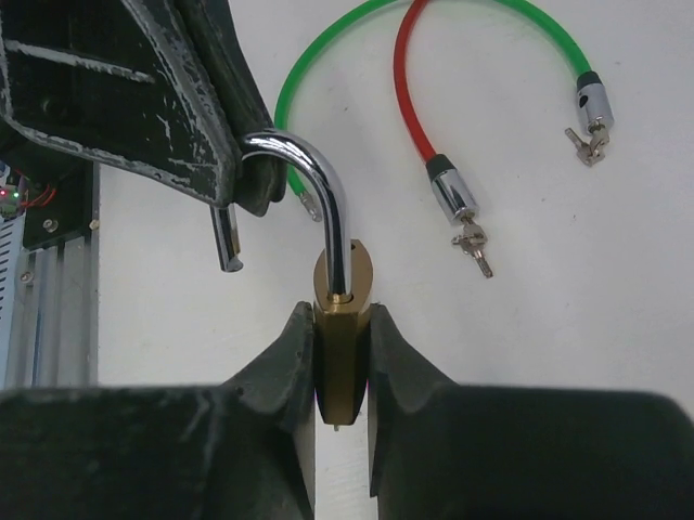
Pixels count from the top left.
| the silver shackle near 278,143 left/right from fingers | 15 millimeters to the left |
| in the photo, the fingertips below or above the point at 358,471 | above |
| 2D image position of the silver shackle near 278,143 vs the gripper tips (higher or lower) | higher |
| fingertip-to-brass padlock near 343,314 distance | 44 millimeters |
